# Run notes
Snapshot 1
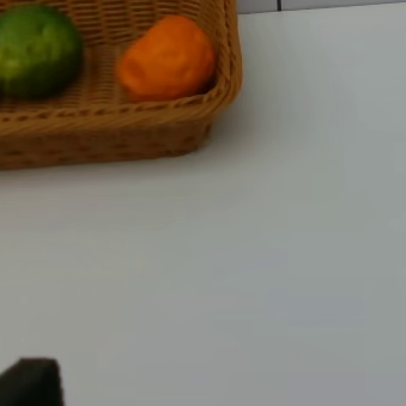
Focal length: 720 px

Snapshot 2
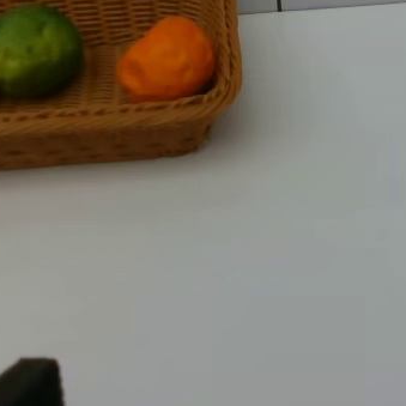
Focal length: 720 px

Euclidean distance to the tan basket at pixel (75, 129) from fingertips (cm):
40.4
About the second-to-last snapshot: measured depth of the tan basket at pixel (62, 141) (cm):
51.7
